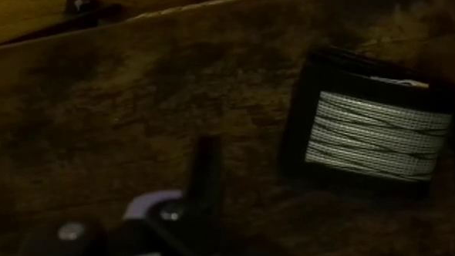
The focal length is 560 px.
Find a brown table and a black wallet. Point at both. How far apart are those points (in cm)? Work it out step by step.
Brown table: pixel (8, 141), depth ≈ 43.0 cm
Black wallet: pixel (372, 129), depth ≈ 40.4 cm
Offset in the image plane ≈ 27.3 cm
Depth offset = 43.0 − 40.4 = 2.6 cm
Distance = √(offset in the image plane² + depth offset²) = √(27.3² + 2.6²) = 27.4 cm
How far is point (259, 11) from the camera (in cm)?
40.5
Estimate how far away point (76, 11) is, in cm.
119.2
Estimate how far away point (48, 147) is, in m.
0.430
